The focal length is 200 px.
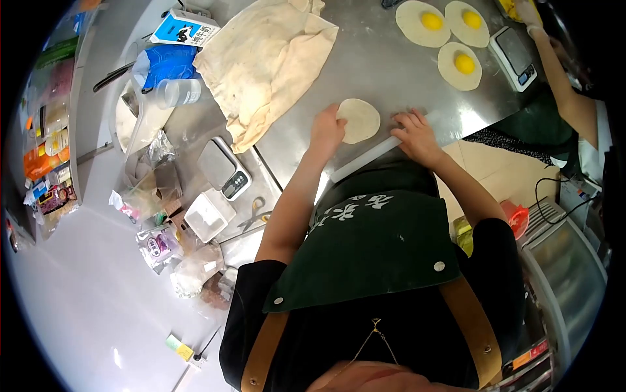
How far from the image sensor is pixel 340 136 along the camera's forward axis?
1.277 feet

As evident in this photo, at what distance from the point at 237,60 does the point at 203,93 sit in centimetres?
17.8

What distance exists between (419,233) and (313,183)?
0.722 ft

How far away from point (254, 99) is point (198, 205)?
0.511m

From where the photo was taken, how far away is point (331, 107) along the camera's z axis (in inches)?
14.91

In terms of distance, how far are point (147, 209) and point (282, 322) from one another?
69.9 centimetres

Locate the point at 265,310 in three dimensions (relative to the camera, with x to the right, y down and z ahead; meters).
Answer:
(-0.053, 0.132, 0.204)

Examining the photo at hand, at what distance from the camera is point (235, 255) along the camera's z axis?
86.3 cm

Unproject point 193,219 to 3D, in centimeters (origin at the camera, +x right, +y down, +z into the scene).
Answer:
(-49.3, 9.0, 73.8)

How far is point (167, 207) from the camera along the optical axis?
70.1 centimetres

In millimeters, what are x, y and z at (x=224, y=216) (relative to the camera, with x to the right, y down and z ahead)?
(-304, 63, 657)

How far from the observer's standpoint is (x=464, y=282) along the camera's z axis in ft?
0.465

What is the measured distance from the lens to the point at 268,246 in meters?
0.360

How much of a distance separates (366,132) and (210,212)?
0.681m

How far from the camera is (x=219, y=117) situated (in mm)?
551

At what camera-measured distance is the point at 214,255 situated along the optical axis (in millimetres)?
800

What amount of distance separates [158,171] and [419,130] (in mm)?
932

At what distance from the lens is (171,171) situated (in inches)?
25.88
